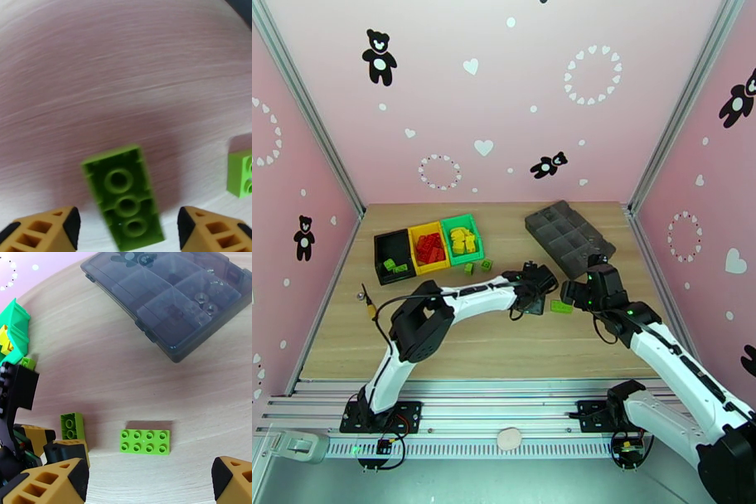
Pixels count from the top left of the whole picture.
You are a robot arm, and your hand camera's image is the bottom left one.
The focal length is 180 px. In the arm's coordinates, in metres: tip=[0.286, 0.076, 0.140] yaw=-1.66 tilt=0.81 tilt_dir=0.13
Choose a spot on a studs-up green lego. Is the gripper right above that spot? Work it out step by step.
Studs-up green lego: at (145, 441)
Where the gripper would land: (170, 451)
Error right in the picture ≈ -0.030 m
Error up in the picture ≈ 0.013 m
Picture right, in the arm's axes = (cos(yaw), sin(yaw)) = (cos(-1.66), sin(-1.66)) = (-0.089, -0.996)
Picture up, in the arm's axes = (-sin(yaw), cos(yaw)) = (0.996, -0.089)
Move = error right * picture right + error up * picture up = -0.030 * (-0.089, -0.996) + 0.013 * (0.996, -0.089) = (0.016, 0.029) m
Goal = tip + move = (0.286, 0.076) + (0.016, 0.029) = (0.302, 0.105) m
Length of the move = sqrt(0.016^2 + 0.029^2) = 0.033 m
Lined up (within 0.02 m)? 0.033 >= 0.02, so no
